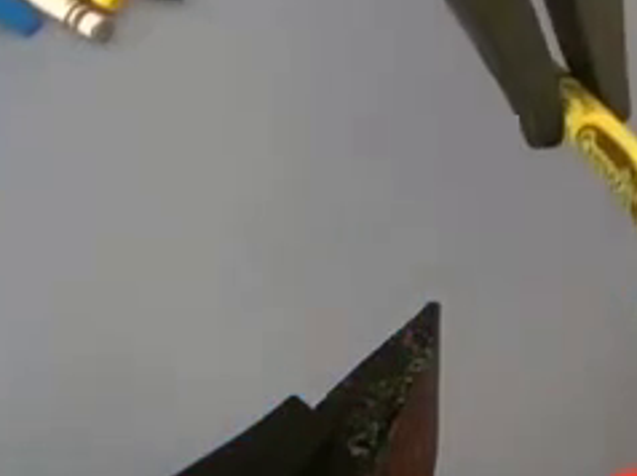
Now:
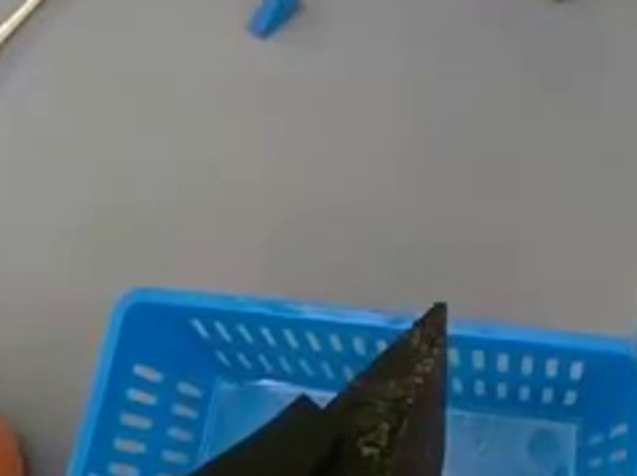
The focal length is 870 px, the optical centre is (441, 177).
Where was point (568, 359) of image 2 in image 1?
out of view
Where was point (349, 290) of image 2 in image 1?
out of view
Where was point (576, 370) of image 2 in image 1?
out of view
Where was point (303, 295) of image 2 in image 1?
out of view
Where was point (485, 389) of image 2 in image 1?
out of view
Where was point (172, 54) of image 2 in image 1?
out of view
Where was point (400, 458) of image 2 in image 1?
on the gripper
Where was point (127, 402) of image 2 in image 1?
out of view
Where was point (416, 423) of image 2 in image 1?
on the gripper
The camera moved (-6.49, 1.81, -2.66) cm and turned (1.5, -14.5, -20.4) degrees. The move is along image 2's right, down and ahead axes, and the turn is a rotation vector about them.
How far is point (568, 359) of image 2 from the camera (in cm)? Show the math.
In image 1: out of view, so can't triangulate
Estimated depth ≈ 23.9 cm
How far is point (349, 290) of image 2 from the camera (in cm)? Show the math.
In image 1: out of view, so can't triangulate
Estimated depth ≈ 30.2 cm
